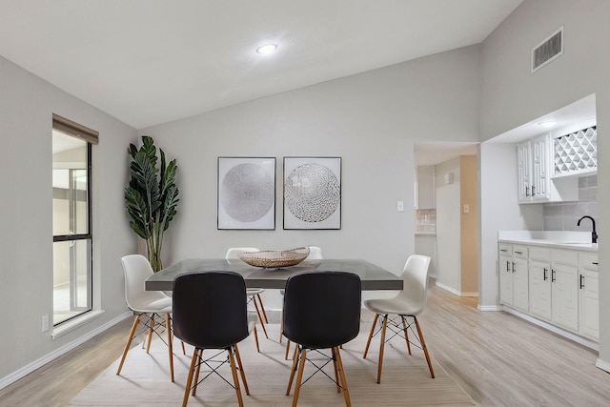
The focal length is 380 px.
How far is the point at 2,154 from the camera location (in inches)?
100

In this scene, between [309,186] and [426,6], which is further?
[309,186]

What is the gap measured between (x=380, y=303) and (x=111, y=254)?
2.86 m

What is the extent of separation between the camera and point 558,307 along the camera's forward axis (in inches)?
143

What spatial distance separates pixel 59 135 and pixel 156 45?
1.28m

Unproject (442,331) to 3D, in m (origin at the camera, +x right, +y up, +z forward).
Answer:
(1.37, -1.27, 3.77)

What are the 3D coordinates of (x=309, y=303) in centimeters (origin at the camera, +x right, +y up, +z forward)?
(2, -56, 211)

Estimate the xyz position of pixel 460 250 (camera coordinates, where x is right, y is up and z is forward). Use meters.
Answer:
(2.33, -0.70, 5.66)

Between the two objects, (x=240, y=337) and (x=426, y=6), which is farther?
(x=426, y=6)

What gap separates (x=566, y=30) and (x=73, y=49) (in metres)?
3.94

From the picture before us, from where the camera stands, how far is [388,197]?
466 cm

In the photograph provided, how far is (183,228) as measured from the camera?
464 cm

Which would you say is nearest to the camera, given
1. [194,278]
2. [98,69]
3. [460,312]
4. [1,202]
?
[194,278]

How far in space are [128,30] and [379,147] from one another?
9.96 feet

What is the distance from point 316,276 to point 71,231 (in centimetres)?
265

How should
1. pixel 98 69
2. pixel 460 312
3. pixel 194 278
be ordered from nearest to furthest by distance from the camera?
pixel 194 278, pixel 98 69, pixel 460 312

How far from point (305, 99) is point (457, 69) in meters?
1.95

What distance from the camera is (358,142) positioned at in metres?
4.68

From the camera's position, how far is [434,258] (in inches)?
270

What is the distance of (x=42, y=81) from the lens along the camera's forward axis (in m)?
2.95

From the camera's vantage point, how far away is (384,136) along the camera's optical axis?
470 cm

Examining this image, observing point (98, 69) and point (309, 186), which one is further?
point (309, 186)

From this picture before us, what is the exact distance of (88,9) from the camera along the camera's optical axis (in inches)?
88.7
